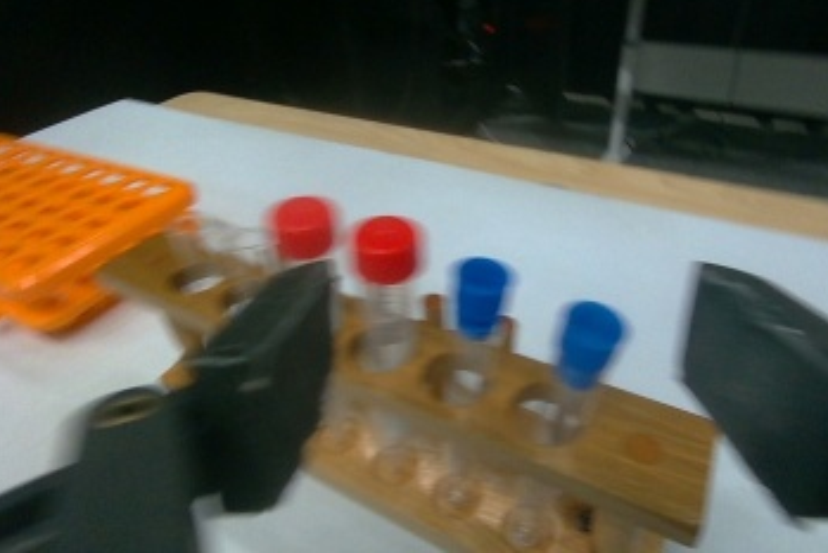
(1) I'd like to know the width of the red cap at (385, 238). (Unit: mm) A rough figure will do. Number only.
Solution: 16
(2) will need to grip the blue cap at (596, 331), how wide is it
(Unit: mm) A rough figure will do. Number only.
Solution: 13
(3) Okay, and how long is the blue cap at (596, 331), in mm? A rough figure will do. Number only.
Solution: 22
